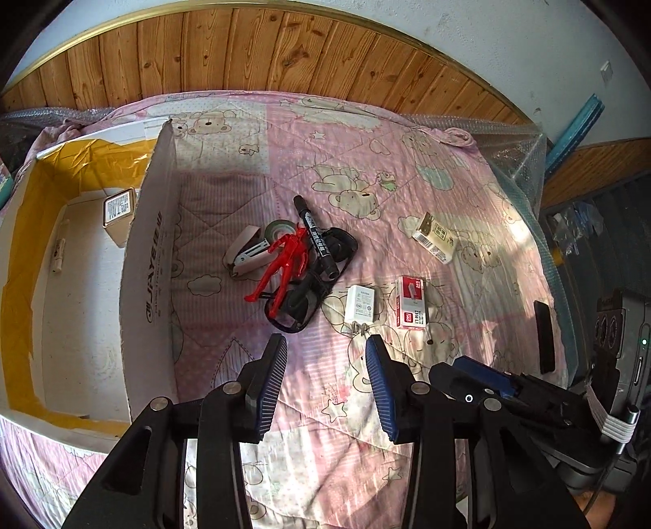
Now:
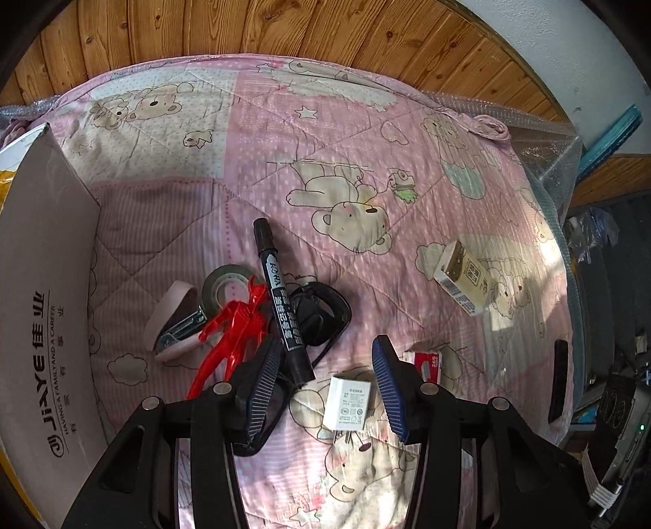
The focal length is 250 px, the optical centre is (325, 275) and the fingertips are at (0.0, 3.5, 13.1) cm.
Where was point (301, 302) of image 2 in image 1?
[326, 238]
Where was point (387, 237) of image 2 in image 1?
[377, 210]
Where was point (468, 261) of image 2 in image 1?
[436, 224]
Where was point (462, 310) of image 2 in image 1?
[436, 259]
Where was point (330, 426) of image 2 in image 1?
[349, 321]
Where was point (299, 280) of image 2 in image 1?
[324, 230]
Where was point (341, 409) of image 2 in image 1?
[356, 304]
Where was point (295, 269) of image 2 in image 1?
[320, 225]
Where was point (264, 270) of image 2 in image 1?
[303, 221]
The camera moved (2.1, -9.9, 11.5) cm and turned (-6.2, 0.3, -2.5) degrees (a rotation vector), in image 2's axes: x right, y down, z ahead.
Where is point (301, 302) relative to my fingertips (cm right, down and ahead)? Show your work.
Match in image 1: (326, 238)
Lens distortion: small
Corrected for the turn = (326, 238) rotated by (6.2, -0.3, 2.5) degrees = (327, 210)
Shift in y = 210 - 302 = -92 px
Pixels from centre = 210 - 275 = -65 px
Depth = (focal length · move down - pixels from centre · move ahead) / shift = (250 · (-9.9) - (-65) · 11.5) / (-92) = (-2475 - (-747.5)) / (-92) = -1727.5 / (-92) = 18.8 cm
Right of the camera = (x - centre x) · depth / focal length = (301 - 325) · 18.8 / 250 = -1.8 cm
Down from the camera = (y - centre y) · depth / focal length = (302 - 275) · 18.8 / 250 = 2.0 cm
From the fingertips = (right, down, depth) - fingertips = (-1.8, 2.0, 18.8) - (0.0, 3.5, 13.1) = (-1.8, -1.5, 5.7) cm
Between the fingers? no
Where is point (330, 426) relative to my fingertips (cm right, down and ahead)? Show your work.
Match in image 1: (349, 321)
Lens distortion: too large to triangulate
Depth ≈ 17.1 cm
Right of the camera ≈ 0.4 cm
Down from the camera ≈ 11.8 cm
From the fingertips = (right, down, depth) - fingertips = (0.4, 11.8, 17.1) - (0.0, 3.5, 13.1) = (0.4, 8.3, 4.0) cm
Between the fingers? no
